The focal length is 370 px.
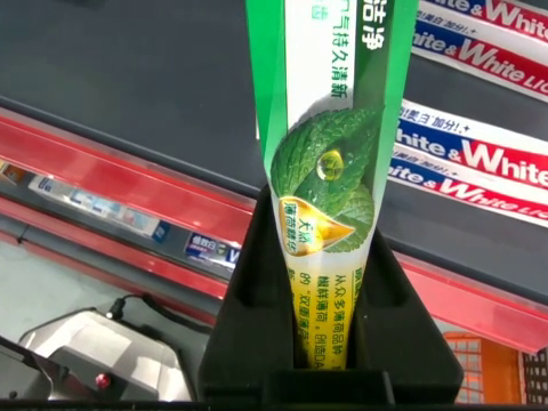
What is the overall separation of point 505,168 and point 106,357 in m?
0.879

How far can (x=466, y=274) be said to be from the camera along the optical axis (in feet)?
0.798

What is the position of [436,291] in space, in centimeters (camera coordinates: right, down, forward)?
(10.8, 5.7, 24.5)

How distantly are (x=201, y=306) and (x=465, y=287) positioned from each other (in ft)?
2.725

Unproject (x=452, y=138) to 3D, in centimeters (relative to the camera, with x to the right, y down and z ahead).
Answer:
(10.4, -3.9, 21.4)

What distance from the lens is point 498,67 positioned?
0.275 meters

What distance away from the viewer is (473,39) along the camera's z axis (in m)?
0.264

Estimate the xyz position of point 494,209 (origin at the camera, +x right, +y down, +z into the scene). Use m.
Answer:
(0.149, 0.003, 0.247)

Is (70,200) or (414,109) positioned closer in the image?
(414,109)

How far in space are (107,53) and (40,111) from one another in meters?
0.063

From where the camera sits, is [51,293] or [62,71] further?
[51,293]

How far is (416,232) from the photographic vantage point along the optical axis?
9.66 inches

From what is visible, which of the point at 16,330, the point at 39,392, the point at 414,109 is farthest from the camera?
the point at 16,330

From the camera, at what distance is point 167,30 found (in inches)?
11.23

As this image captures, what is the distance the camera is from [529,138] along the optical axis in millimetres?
213

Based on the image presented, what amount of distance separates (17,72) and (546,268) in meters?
0.382

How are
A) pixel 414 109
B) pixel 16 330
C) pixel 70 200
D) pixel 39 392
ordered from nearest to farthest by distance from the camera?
pixel 414 109, pixel 39 392, pixel 70 200, pixel 16 330

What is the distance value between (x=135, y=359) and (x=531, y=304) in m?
0.822

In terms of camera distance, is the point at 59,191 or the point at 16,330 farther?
the point at 16,330

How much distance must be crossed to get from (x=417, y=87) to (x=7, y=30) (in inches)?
11.99

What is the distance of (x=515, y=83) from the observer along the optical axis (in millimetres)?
280

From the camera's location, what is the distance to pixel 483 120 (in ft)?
0.902

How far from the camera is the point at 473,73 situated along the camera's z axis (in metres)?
0.287
